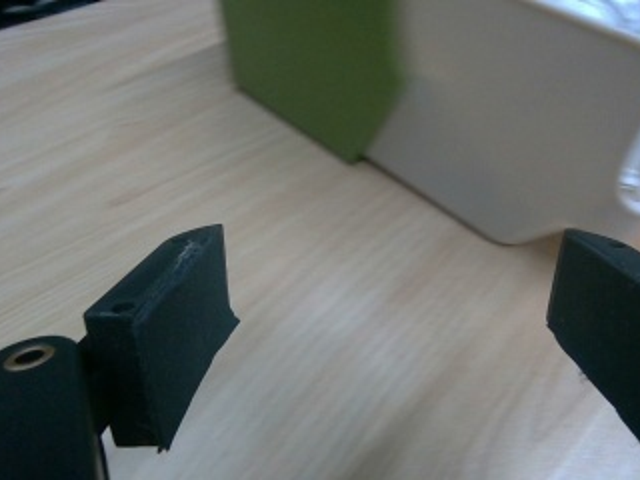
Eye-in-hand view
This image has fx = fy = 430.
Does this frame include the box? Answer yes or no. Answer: Yes.
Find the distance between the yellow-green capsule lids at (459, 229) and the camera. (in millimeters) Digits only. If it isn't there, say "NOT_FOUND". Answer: NOT_FOUND
